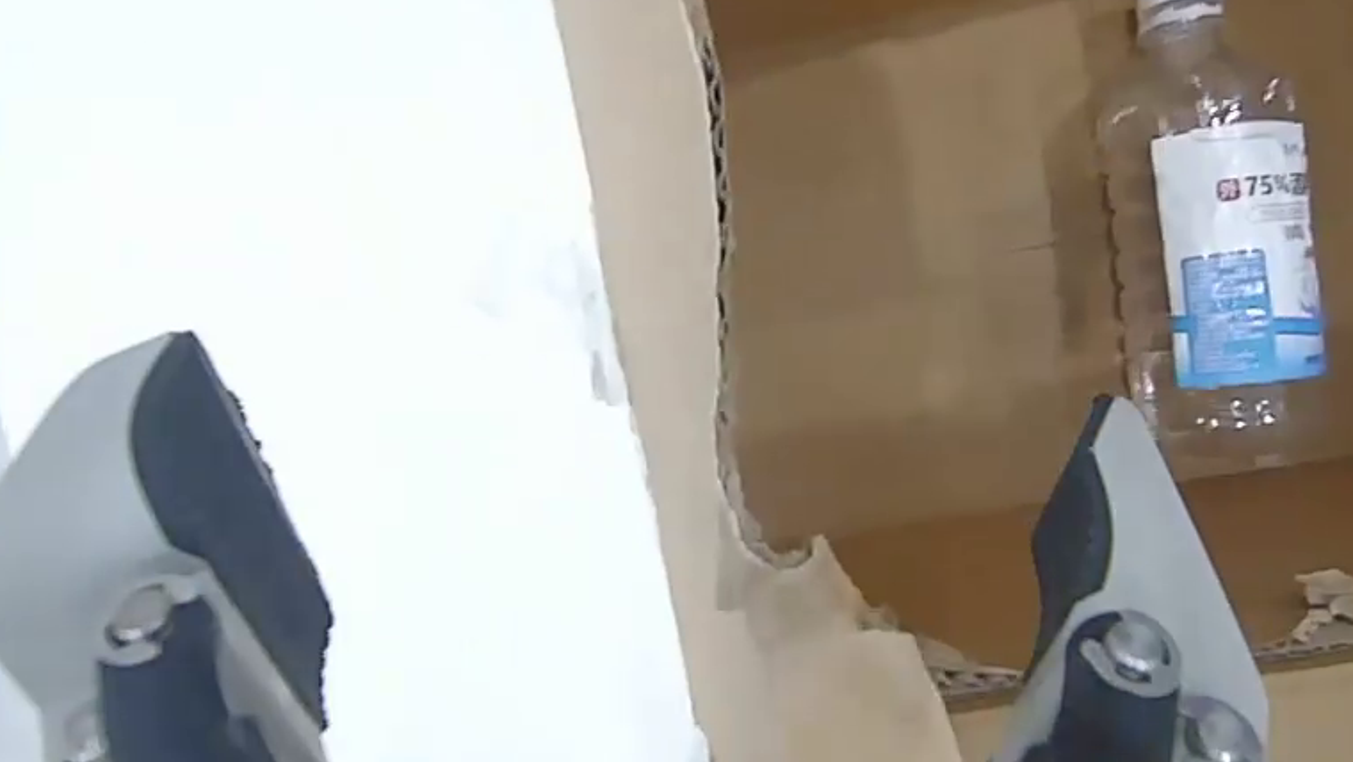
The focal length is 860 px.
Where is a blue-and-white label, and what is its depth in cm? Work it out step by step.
Pixel: (1231, 187)
Endpoints: (1225, 125), (1254, 383)
Apparent size = sqrt((1254 - 1225)^2 + (383 - 125)^2) = 260 px
Real size ≈ 9.2 cm
Distance = focal length * real size / apparent size = 860 * 9.2 / 260 = 30.4 cm
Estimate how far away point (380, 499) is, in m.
0.42
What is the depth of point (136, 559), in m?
0.09
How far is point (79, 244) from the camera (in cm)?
44.1
